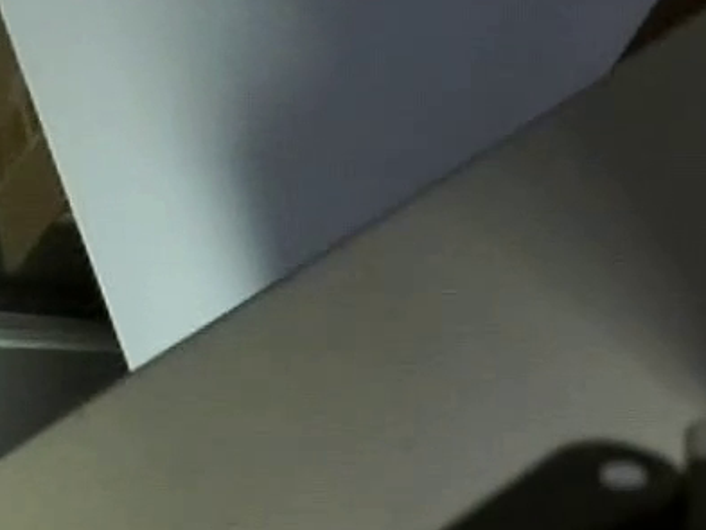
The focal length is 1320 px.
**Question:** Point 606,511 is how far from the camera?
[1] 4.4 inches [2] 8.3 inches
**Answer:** 1

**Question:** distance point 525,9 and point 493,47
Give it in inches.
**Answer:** 0.8 inches

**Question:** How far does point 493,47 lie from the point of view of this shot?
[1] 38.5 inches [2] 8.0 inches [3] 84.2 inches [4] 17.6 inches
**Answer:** 4

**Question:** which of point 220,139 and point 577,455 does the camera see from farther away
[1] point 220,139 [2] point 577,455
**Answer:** 1

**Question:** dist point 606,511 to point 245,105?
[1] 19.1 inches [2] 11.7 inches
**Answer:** 1

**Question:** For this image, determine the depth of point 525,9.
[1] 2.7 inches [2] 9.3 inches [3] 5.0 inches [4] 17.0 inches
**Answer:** 4

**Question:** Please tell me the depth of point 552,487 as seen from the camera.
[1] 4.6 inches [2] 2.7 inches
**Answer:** 1

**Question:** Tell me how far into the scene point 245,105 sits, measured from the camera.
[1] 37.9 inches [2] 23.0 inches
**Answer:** 2

